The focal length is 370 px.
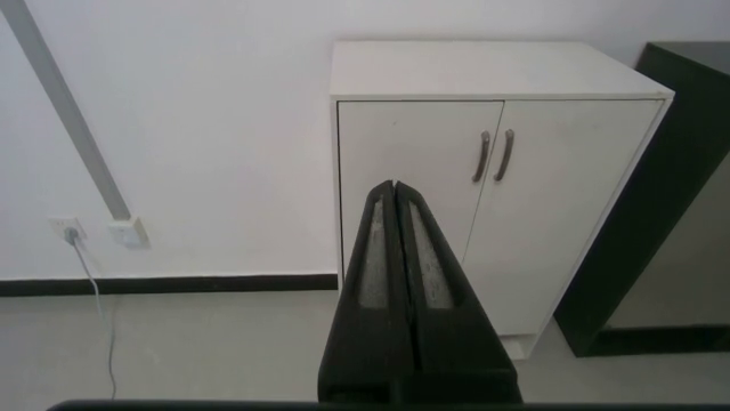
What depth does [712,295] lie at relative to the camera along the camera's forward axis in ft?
2.745

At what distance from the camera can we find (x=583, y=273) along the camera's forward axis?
0.915 m

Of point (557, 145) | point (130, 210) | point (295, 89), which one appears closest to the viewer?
point (557, 145)

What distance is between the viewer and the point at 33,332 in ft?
3.340

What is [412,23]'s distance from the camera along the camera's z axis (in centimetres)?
67.5

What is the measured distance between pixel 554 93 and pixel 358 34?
361 mm

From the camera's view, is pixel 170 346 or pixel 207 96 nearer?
pixel 207 96

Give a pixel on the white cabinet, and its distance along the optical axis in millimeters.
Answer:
(501, 182), 587 millimeters

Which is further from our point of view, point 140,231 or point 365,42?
point 140,231

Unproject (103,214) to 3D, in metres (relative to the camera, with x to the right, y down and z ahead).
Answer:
(-0.644, 0.009, 0.915)

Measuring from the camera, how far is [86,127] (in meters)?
0.770

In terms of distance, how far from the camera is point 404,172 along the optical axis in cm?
55.7

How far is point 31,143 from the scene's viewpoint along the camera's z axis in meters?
0.792

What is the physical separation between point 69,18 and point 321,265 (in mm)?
756

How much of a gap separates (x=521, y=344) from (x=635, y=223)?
1.352 feet

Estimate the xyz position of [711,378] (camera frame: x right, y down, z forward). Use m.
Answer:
(0.893, 0.433, 0.960)

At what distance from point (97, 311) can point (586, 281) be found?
1319 mm

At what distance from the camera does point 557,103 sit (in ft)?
1.664
